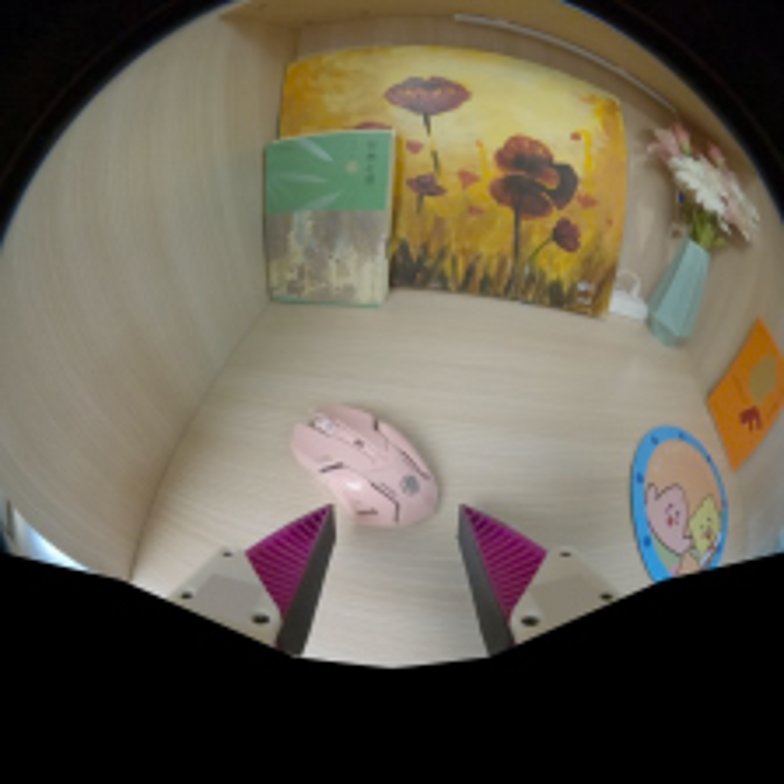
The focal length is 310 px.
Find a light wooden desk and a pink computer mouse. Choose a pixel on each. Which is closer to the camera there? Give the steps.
Light wooden desk: pixel (526, 386), depth ≈ 29.6 cm
Pink computer mouse: pixel (365, 460), depth ≈ 19.8 cm
Compare the depths: 19.8 < 29.6
Closer: pink computer mouse
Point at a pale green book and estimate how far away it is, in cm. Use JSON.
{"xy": [330, 218], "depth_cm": 32.7}
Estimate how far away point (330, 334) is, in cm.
35.3
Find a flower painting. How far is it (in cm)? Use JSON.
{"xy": [491, 176], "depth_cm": 30.0}
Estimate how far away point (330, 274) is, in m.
0.370
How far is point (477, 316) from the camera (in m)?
0.377
